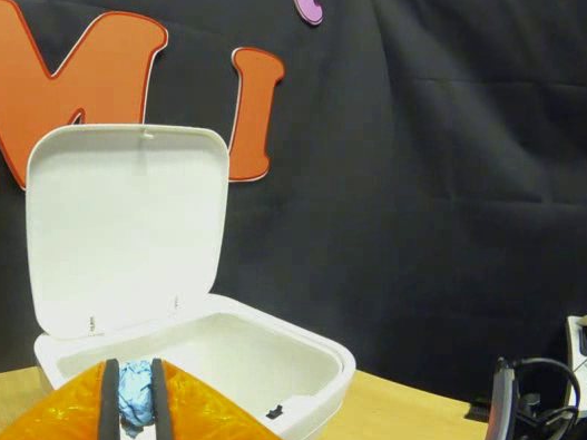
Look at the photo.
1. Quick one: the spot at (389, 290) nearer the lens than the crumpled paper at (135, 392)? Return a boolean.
False
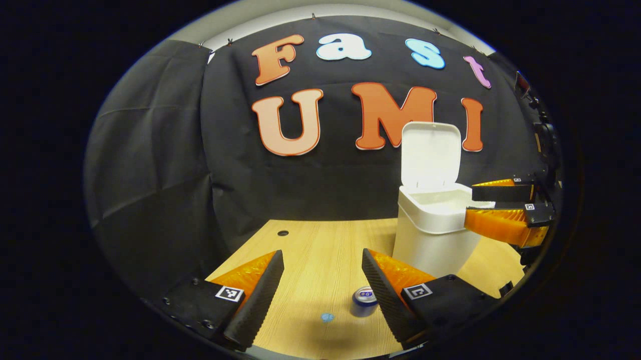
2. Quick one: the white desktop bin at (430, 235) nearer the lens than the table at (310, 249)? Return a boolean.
True
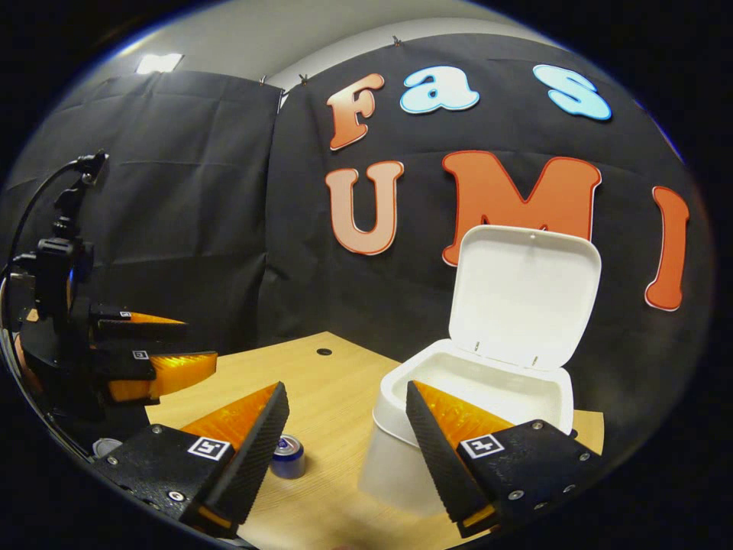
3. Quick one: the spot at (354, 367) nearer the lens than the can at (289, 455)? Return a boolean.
False
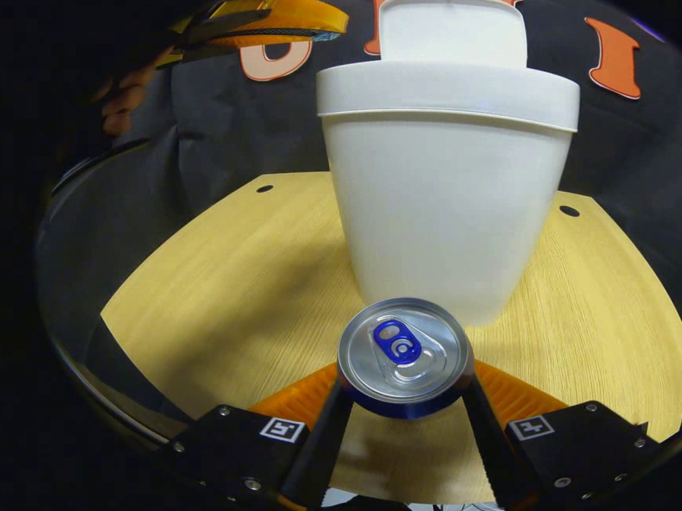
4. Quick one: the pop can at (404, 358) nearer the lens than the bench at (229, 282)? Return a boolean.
True
